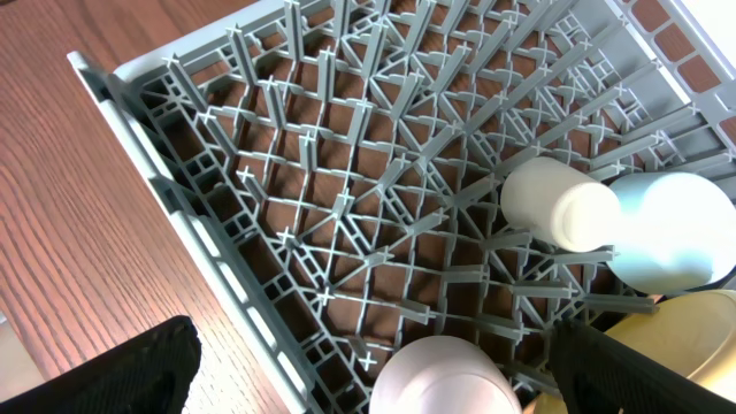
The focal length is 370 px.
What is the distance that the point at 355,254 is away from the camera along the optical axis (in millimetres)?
358

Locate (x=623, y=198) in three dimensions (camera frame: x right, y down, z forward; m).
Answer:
(0.235, -0.009, 0.345)

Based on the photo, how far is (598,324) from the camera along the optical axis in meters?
0.378

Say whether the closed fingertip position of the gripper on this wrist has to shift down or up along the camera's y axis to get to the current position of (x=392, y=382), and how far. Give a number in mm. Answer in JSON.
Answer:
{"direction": "down", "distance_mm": 95}

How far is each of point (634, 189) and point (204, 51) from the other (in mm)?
430

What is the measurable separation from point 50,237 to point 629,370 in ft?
1.403

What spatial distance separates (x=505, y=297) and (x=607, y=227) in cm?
12.3

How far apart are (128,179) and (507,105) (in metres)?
0.384

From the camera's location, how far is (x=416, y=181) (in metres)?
0.381

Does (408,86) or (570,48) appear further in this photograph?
(570,48)

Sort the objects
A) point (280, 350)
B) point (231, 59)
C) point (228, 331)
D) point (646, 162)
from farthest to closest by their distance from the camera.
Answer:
point (646, 162) → point (231, 59) → point (228, 331) → point (280, 350)

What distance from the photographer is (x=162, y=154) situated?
33.7 centimetres

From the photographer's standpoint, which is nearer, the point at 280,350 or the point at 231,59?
the point at 280,350

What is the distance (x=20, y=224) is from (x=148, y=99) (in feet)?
0.519

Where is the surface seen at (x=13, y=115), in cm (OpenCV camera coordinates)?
(-33.6, -8.7, 34.7)

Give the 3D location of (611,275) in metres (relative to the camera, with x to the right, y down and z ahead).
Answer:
(0.251, 0.071, 0.387)

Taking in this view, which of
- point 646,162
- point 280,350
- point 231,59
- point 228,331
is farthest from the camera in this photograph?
point 646,162

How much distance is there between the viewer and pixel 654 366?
0.068m

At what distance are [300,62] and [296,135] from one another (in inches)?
3.23

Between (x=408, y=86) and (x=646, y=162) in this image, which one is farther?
(x=646, y=162)

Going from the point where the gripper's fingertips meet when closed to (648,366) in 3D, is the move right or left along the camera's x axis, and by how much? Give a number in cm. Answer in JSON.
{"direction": "right", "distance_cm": 5.2}

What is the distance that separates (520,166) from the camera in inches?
14.39

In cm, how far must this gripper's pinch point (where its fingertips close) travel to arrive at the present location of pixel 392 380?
20.6

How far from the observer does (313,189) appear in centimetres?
36.5

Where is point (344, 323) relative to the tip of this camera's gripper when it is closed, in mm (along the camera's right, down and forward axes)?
(-24, 74, 253)

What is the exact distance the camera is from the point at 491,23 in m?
0.426

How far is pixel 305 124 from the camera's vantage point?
0.375 meters
